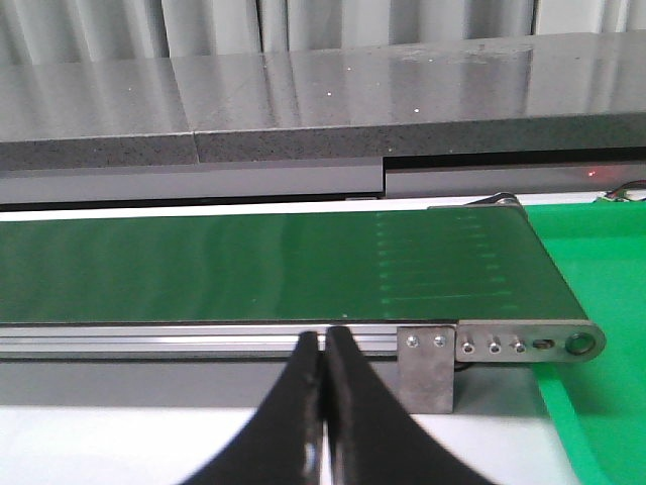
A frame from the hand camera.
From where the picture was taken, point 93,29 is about 1184 millimetres away.
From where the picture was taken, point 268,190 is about 629 millimetres away.
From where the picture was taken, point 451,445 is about 299 millimetres away.
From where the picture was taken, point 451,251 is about 360 millimetres away.
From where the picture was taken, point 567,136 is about 551 millimetres away.
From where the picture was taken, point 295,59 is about 1024 millimetres away.
